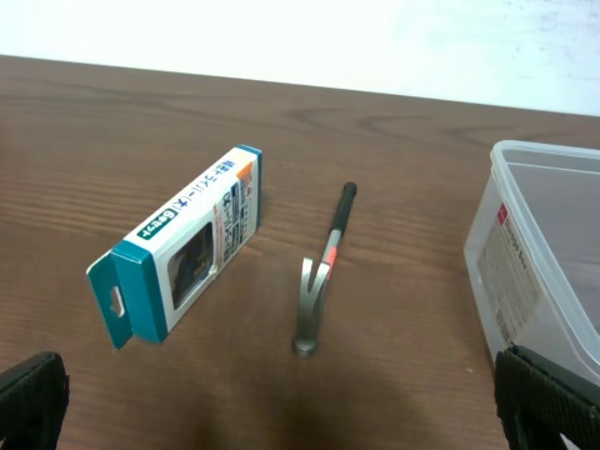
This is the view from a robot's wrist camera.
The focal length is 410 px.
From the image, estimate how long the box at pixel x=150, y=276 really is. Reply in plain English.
Physically, the box at pixel x=150, y=276 is about 14.3 centimetres in length.

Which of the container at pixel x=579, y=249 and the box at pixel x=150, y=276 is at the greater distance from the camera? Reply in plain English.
Between the container at pixel x=579, y=249 and the box at pixel x=150, y=276, the greater distance from the camera belongs to the container.

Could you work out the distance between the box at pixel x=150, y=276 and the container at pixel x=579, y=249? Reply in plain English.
A string stretched from the box at pixel x=150, y=276 to the container at pixel x=579, y=249 would measure 33.5 centimetres.

